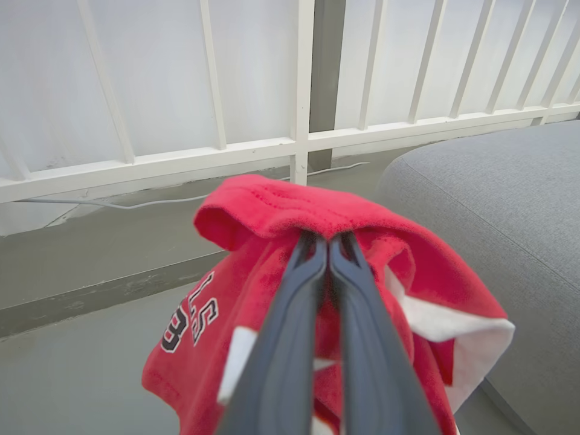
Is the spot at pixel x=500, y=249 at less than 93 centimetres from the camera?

yes

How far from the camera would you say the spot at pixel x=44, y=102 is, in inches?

28.6 inches or so.

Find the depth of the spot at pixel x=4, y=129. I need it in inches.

Around 21.4 inches.

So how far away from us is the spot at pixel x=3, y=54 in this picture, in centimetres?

Looks like 63.8 centimetres.

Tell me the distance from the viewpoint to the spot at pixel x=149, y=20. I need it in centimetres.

About 71.3 centimetres from the camera.

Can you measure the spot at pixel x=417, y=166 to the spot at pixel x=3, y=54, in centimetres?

Estimated: 90.9 centimetres.

